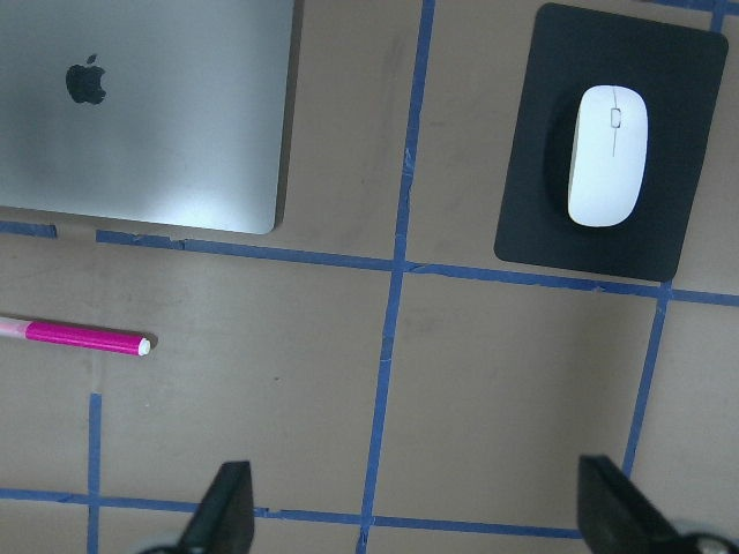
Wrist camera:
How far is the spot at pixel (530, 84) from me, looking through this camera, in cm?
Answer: approximately 43.5 centimeters
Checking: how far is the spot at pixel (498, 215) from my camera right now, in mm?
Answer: approximately 452 millimeters
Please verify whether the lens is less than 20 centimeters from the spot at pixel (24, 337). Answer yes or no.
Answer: no
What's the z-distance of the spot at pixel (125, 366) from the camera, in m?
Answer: approximately 0.461 meters
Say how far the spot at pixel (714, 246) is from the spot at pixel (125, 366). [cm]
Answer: approximately 52.0 centimeters
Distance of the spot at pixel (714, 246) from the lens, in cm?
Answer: approximately 46.7 centimeters
